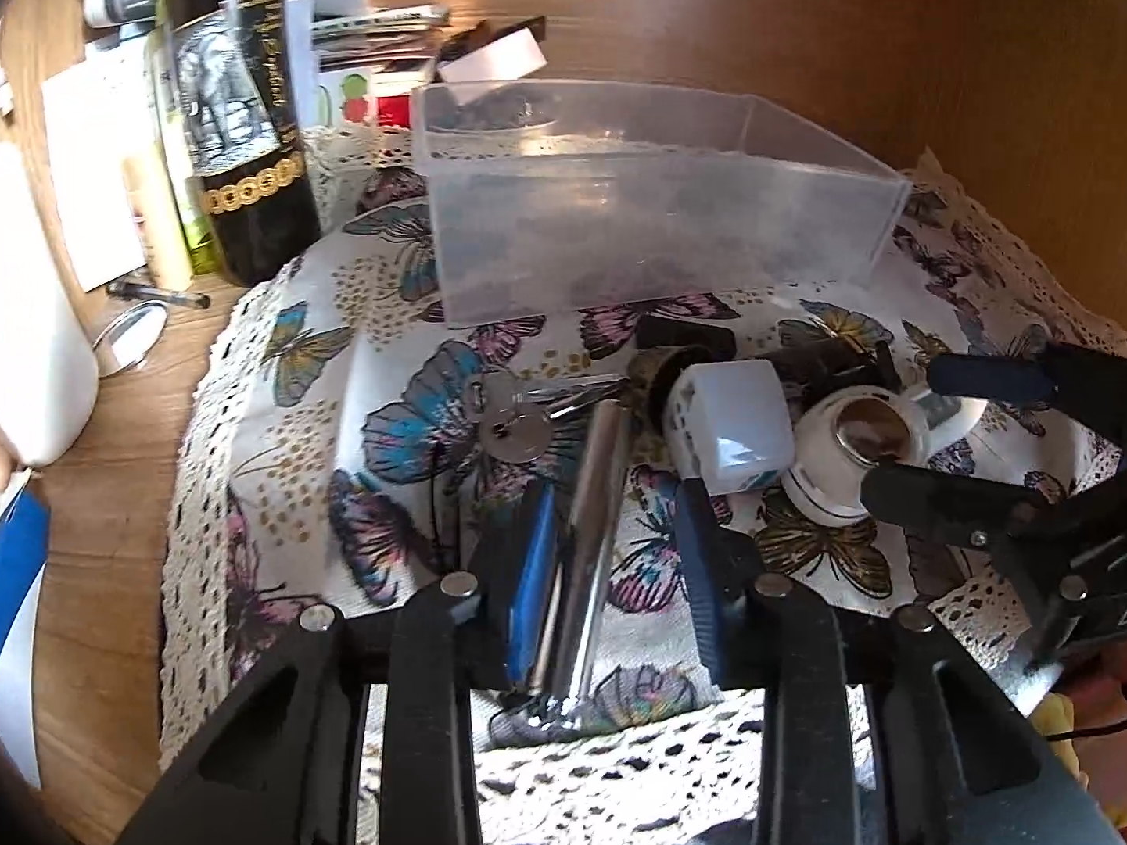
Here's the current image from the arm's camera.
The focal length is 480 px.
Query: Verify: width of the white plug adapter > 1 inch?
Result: yes
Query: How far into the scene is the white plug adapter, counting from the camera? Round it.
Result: ~5 inches
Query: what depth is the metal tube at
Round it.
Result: ~5 inches
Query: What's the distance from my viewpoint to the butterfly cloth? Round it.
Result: ~6 inches
